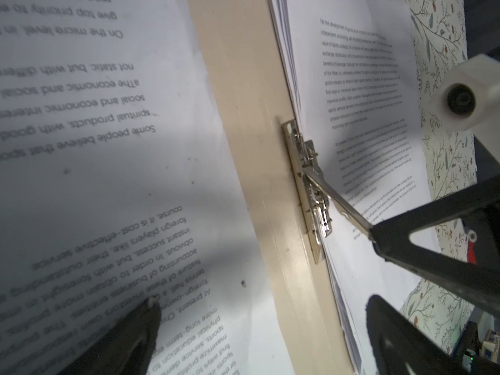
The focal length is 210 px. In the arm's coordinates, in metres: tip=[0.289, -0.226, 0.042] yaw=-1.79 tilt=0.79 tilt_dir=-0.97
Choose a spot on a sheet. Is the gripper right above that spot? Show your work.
Sheet: pixel (104, 216)
Spot straight below the gripper: (232, 289)
Gap right in the picture ≈ -0.058 m
Gap up in the picture ≈ 0.039 m
Picture right, in the arm's axes = (cos(yaw), sin(yaw)) = (cos(-1.79), sin(-1.79)) = (-0.217, -0.976)
Picture up, in the arm's axes = (-sin(yaw), cos(yaw)) = (0.976, -0.217)
Move = gap right × picture right + gap up × picture up = -0.058 × (-0.217, -0.976) + 0.039 × (0.976, -0.217) = (0.051, 0.048) m
Target = tip + move = (0.289, -0.226) + (0.051, 0.048) = (0.340, -0.178) m
Length of the move = √(0.051² + 0.048²) = 0.070 m
Lined up (within 0.02 m)? 0.070 ≥ 0.02, so no
